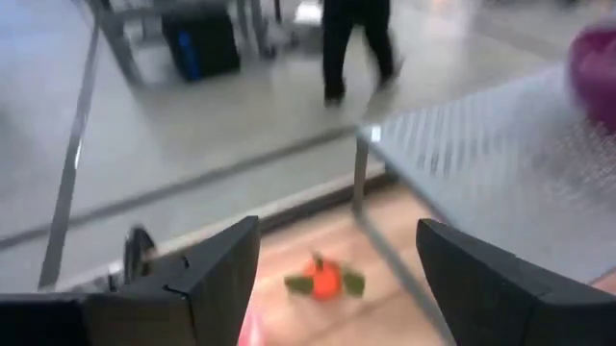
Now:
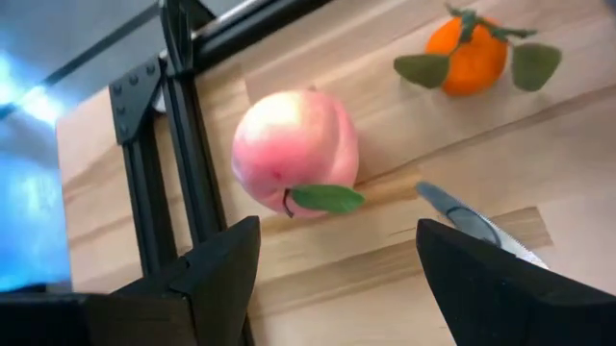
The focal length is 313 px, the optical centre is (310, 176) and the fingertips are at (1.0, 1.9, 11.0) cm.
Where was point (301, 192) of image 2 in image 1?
out of view
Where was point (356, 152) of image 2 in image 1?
[262, 343]
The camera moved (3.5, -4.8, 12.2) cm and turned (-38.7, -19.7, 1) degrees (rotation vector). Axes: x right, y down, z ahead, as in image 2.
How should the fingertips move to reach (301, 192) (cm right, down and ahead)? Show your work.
In image 1: out of view, so can't triangulate
Depth ≈ 16.0 cm
Right of the camera = (x - centre x) × depth / focal length = (301 - 310) × 16.0 / 313 = -0.5 cm
Down from the camera = (y - centre y) × depth / focal length = (192 - 176) × 16.0 / 313 = 0.8 cm
From the fingertips = (right, down, depth) - fingertips = (-0.5, 0.8, 16.0) - (1.0, 1.9, 11.0) = (-1.5, -1.1, 5.0) cm
Between the fingers? no
